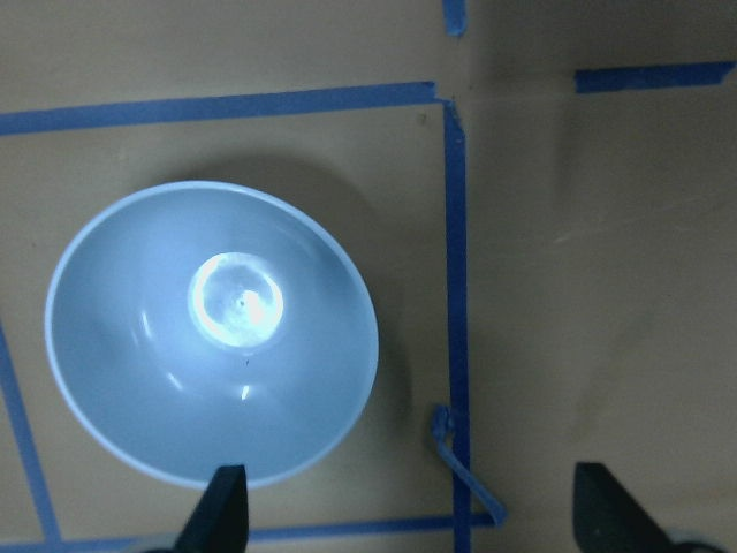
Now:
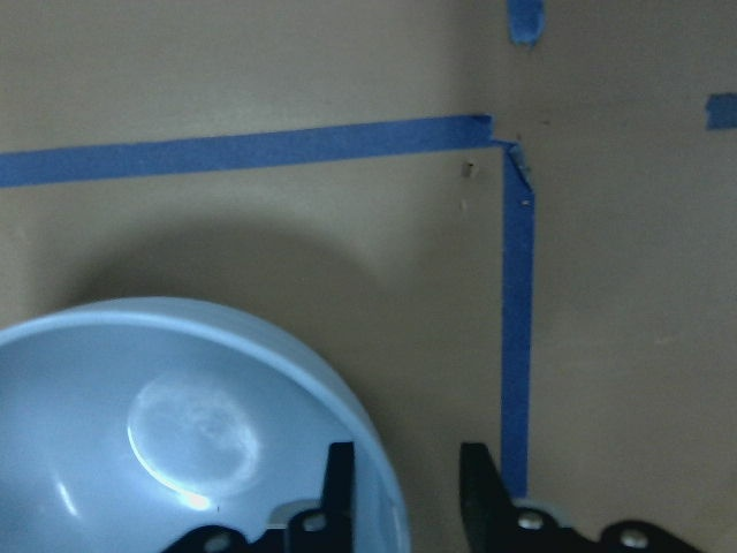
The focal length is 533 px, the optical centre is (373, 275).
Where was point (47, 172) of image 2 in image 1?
[144, 116]
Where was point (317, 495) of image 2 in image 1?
[318, 350]
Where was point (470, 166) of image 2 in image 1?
[421, 116]
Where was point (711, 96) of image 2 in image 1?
[576, 71]
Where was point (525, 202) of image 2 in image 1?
[458, 140]
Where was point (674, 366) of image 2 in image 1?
[564, 259]
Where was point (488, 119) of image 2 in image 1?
[433, 84]
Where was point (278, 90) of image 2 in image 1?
[297, 64]
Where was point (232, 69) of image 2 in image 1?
[268, 50]
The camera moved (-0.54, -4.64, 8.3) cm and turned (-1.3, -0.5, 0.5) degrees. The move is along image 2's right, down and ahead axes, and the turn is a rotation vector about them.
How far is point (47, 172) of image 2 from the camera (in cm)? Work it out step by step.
Match in image 1: (144, 116)
Lens distortion: small
Without the rotation = (144, 116) rotated by (1.3, 0.5, -0.5) degrees = (146, 105)
Shift in x = 146 - 47 = 99 px
Pixels from centre = 146 - 373 = -227 px
Depth = (focal length * move right - pixels from centre * move ahead) / shift = (533 * (-0.54) - (-227) * 8.3) / 99 = (-287.82 - (-1884.1)) / 99 = 1596.28 / 99 = 16.1 cm
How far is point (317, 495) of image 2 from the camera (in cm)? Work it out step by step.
Match in image 1: (318, 350)
Lens distortion: small
Without the rotation = (318, 350) rotated by (1.3, 0.5, -0.5) degrees = (323, 338)
Shift in y = 338 - 495 = -157 px
Pixels from centre = 338 - 275 = 63 px
Depth = (focal length * move down - pixels from centre * move ahead) / shift = (533 * (-4.64) - 63 * 8.3) / (-157) = (-2473.12 - 522.9) / (-157) = -2996.02 / (-157) = 19.1 cm
